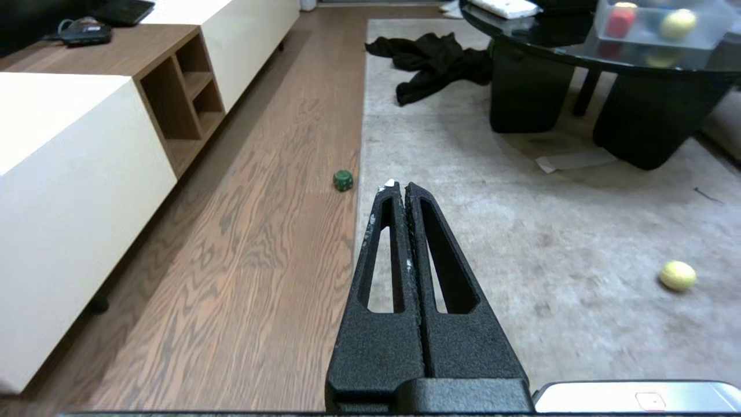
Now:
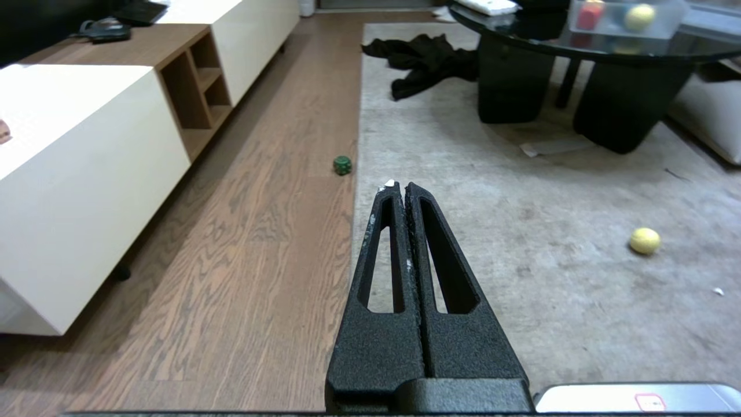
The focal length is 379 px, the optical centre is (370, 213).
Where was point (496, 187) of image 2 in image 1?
[511, 208]
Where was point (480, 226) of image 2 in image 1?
[494, 254]
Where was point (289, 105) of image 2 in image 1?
[287, 109]
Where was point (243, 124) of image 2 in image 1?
[237, 131]
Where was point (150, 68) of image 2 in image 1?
[129, 78]
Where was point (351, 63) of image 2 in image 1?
[353, 64]
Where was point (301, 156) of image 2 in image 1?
[299, 168]
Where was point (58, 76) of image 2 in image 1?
[21, 88]
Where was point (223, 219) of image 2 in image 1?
[212, 241]
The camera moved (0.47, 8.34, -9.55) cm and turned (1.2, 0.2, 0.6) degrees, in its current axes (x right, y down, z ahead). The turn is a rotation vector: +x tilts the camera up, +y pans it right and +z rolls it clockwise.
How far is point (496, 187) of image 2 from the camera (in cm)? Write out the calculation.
Same point in image 1: (511, 208)
Lens distortion: small
With the camera's turn undone = (511, 208) rotated by (-1.2, -0.2, -0.6) degrees = (509, 214)
Disparity in y = 214 - 187 = 27 px
Pixels from centre = 214 - 213 = 1 px
Depth = (focal length × move down - pixels from centre × move ahead) / disparity = (379 × 8.34 - 1 × (-9.55)) / 27 = (3160.86 - (-9.55)) / 27 = 3170.41 / 27 = 117.4 cm
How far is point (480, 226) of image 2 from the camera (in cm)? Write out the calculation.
Same point in image 1: (494, 254)
Lens distortion: small
With the camera's turn undone = (494, 254) rotated by (-1.2, -0.2, -0.6) degrees = (493, 261)
Disparity in y = 261 - 226 = 35 px
Pixels from centre = 261 - 213 = 48 px
Depth = (focal length × move down - pixels from centre × move ahead) / disparity = (379 × 8.34 - 48 × (-9.55)) / 35 = (3160.86 - (-458.4)) / 35 = 3619.26 / 35 = 103.4 cm
